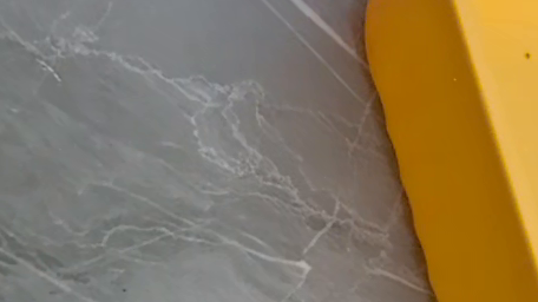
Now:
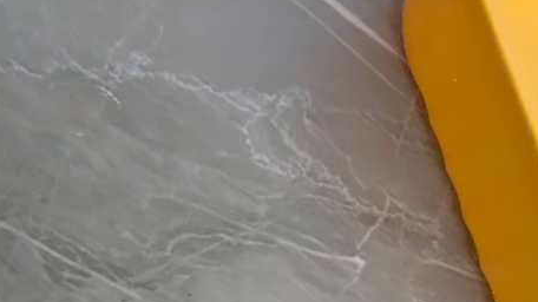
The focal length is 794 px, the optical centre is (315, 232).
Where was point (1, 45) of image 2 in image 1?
out of view
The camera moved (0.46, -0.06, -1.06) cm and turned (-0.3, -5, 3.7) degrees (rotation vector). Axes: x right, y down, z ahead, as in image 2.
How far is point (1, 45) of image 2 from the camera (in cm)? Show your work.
In image 1: out of view, so can't triangulate
Estimated depth ≈ 22.5 cm
